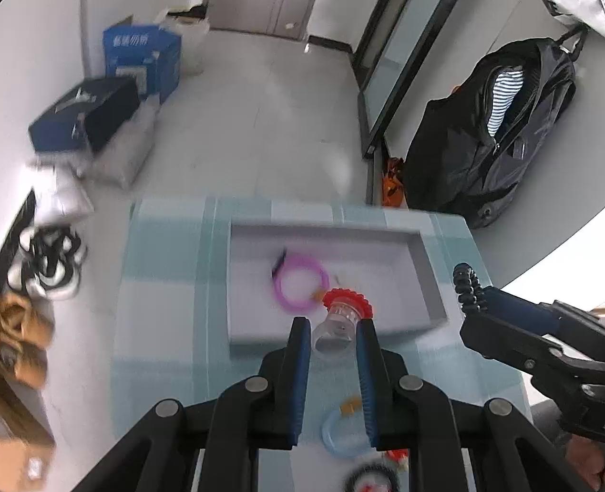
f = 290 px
Operator: Estimate how far the grey box at [420, 256] lies from the spot at [482, 431] in the physical scene. No need to be exact.
Robot: 9 inches
Operator: how far is it the spot at [188, 181] to the small table at [165, 313]
No need to be exact.
Robot: 29 inches
Operator: distance camera the small table at [165, 313]
No need to be exact.
Robot: 9 inches
Operator: Give the depth of the black backpack at [498, 137] relative to the camera. No need to be exact.
Robot: 16 inches
Operator: Tell me the distance from the viewpoint to the spot at [559, 254]. No need to be exact.
Robot: 14 inches
Operator: The spot at [480, 433] to the black backpack at [498, 137], how far? No need to be exact.
Robot: 20 inches
Operator: Please give distance of the spot at [559, 254] from the spot at [468, 308]. No need to be exact.
Robot: 17 inches
Operator: distance from camera to the grey box at [420, 256]? No need to be exact.
Robot: 11 inches
